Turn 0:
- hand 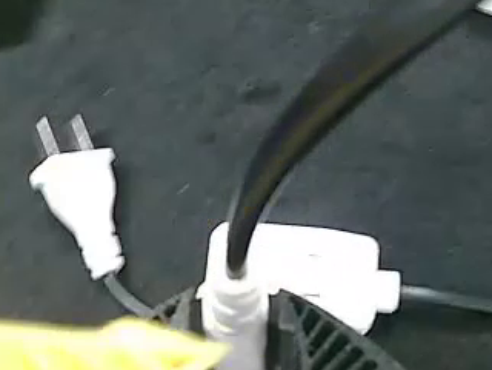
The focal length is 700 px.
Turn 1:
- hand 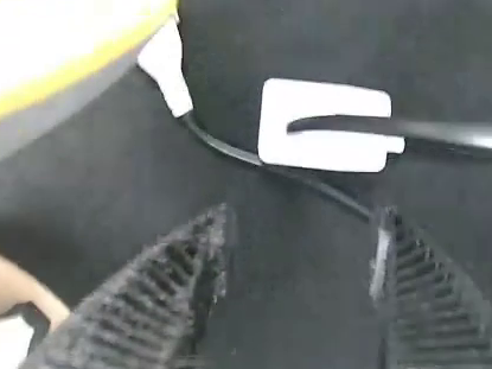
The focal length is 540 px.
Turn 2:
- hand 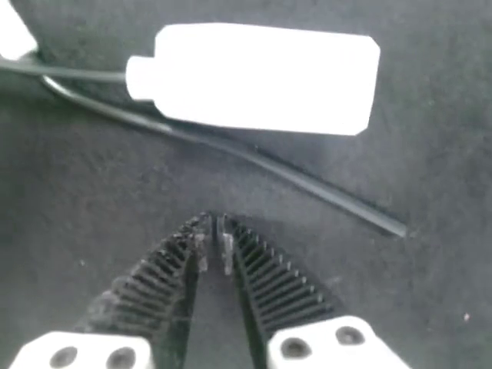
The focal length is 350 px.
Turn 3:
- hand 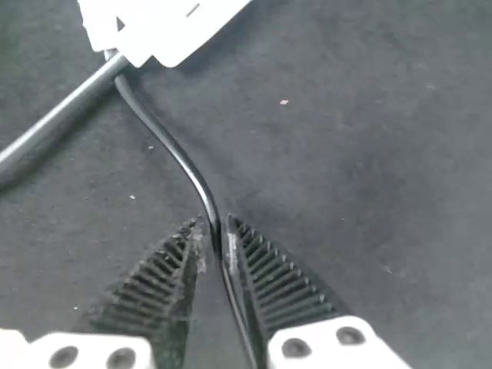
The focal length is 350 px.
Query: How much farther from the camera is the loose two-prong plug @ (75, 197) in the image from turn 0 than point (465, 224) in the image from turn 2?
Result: 10.4 cm.
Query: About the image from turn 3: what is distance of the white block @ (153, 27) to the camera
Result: 12.6 cm.
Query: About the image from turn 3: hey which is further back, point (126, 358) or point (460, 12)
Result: Point (460, 12).
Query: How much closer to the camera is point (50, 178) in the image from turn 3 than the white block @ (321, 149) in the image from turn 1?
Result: 5.9 cm.
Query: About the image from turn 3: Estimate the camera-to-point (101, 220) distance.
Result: 14.8 cm.
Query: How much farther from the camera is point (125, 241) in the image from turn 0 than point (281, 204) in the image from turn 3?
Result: 7.0 cm.
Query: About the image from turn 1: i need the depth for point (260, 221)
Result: 23.0 cm.
